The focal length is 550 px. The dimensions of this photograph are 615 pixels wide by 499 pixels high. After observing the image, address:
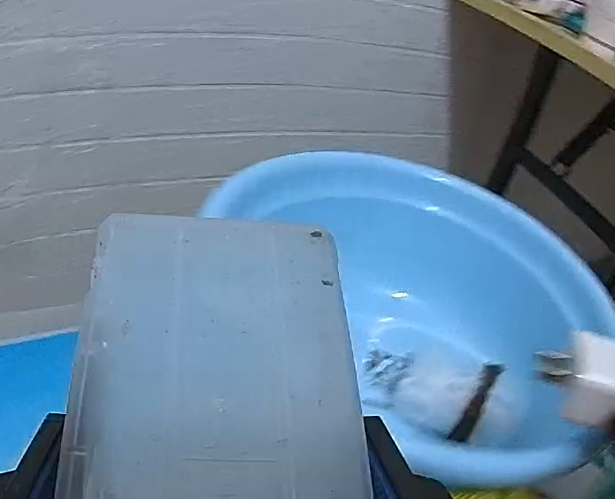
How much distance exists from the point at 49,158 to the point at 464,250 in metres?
0.551

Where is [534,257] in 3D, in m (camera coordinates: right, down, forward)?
(0.161, 0.003, 0.358)

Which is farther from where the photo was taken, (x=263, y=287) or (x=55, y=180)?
(x=55, y=180)

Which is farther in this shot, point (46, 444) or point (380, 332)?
point (380, 332)

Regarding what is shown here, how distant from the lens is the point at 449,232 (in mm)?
389

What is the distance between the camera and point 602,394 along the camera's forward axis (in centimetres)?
18.3

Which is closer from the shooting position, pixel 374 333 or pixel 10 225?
pixel 374 333

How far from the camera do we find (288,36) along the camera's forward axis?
71.5 centimetres

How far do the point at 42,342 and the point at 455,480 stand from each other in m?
0.245

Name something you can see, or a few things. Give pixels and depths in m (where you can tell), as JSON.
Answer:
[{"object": "frosted clear plastic box", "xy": [212, 468]}, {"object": "white charger", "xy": [607, 384], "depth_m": 0.185}, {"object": "blue basin", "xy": [499, 257], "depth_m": 0.374}]

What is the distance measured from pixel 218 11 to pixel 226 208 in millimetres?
464

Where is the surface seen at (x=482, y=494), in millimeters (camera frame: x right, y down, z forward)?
(72, 93, 190)

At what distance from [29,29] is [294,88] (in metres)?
0.380

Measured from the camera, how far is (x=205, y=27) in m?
0.655

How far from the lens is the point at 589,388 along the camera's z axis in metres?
0.185

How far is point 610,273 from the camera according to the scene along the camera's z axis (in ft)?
5.143

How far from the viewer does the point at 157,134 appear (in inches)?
28.42

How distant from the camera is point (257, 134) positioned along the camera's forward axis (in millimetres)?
796
